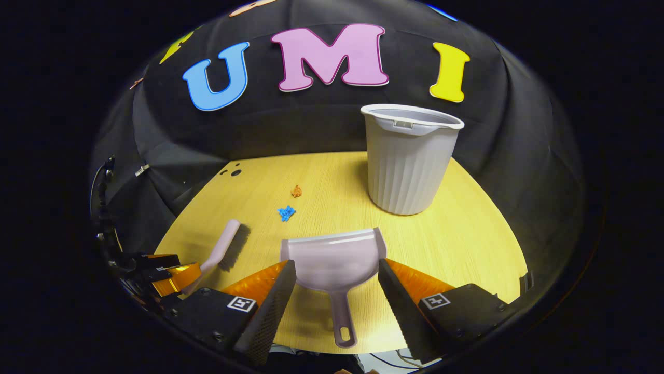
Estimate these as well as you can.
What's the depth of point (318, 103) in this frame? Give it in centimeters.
It's about 54.9 centimeters away.
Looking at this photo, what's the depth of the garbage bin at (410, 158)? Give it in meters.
I'd say 0.278 meters.
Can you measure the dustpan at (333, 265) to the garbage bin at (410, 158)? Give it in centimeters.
Approximately 27.2 centimeters.
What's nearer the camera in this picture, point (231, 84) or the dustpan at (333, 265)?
the dustpan at (333, 265)
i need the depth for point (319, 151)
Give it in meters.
The camera is 0.711 meters from point (319, 151).
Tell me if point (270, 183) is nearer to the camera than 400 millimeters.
No.
